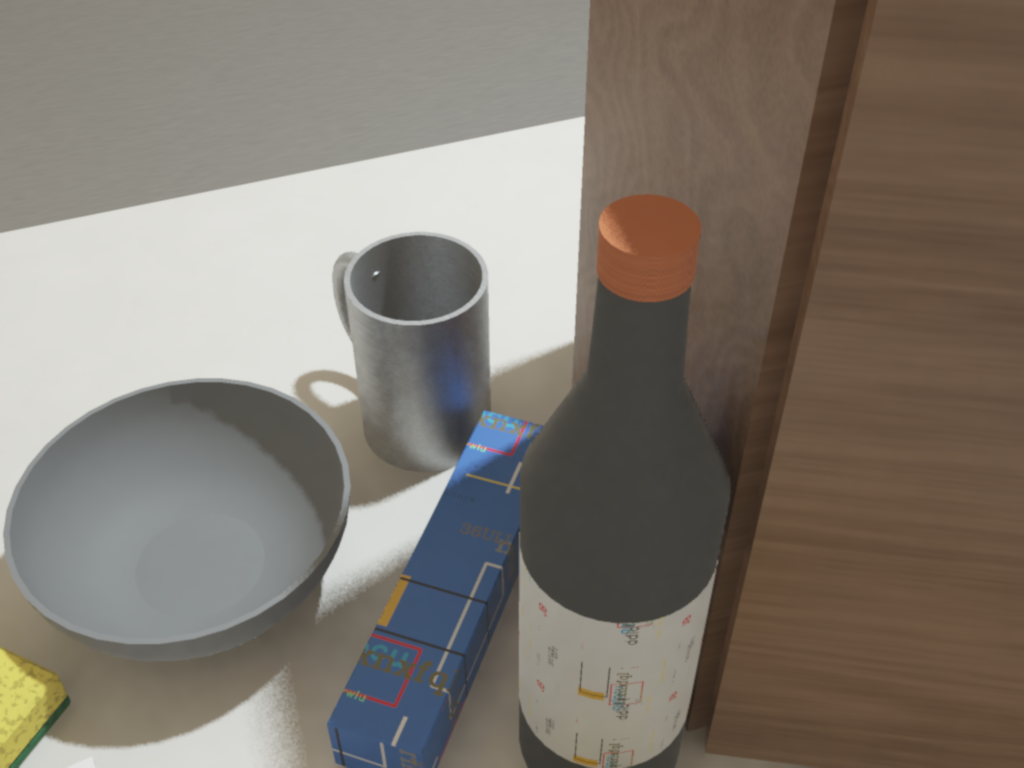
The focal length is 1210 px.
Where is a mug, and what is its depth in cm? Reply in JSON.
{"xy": [417, 361], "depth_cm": 62.1}
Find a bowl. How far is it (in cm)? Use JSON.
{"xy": [179, 518], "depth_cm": 65.4}
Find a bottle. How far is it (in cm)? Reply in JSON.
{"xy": [621, 516], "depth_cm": 40.3}
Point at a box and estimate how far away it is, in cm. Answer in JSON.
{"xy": [439, 611], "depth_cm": 57.2}
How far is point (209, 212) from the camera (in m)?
0.852
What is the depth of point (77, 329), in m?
0.767
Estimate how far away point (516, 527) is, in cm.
60.7
